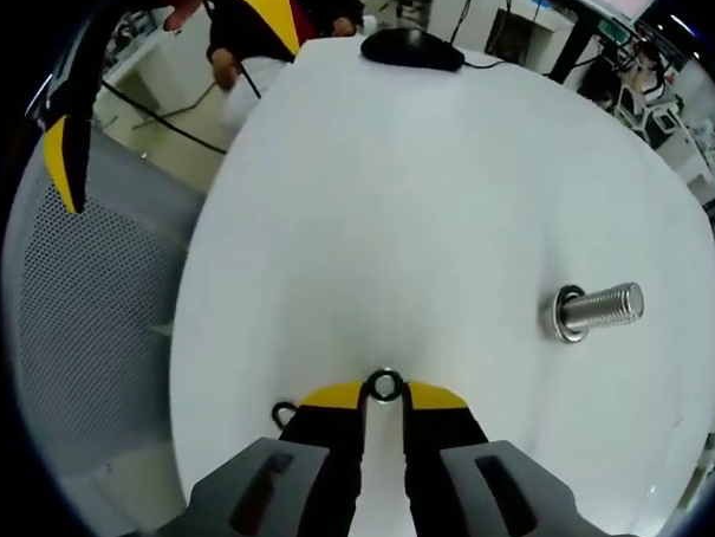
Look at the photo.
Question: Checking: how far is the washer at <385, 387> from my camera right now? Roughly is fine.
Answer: 118 mm

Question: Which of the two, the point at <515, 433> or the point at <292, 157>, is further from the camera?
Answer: The point at <292, 157>

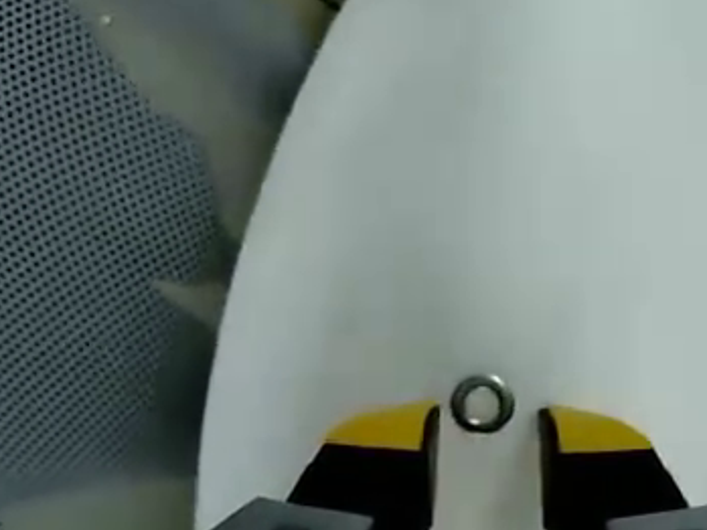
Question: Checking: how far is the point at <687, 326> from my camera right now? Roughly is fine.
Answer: 106 mm

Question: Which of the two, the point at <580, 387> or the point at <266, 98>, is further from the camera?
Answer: The point at <266, 98>

